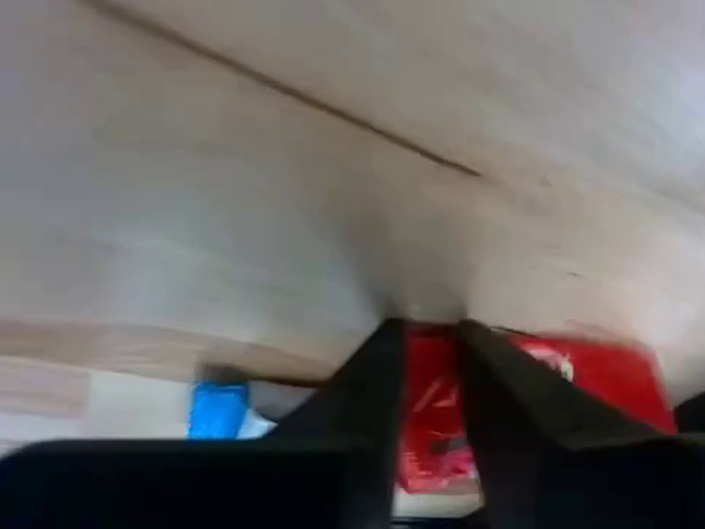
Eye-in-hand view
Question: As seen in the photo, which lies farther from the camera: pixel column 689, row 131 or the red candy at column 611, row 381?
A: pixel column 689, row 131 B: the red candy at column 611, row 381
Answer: B

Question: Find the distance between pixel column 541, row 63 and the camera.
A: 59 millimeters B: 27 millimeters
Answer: A

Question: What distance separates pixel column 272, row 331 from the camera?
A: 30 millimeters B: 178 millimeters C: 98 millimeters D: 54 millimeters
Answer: C

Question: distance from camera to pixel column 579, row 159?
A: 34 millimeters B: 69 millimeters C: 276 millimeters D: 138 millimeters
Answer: B

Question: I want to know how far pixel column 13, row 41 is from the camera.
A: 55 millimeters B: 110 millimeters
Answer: A

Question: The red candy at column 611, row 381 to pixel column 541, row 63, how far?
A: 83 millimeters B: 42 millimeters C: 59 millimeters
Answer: A

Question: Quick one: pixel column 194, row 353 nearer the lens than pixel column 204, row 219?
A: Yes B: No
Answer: B

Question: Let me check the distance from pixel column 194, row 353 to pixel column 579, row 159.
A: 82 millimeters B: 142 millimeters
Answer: A

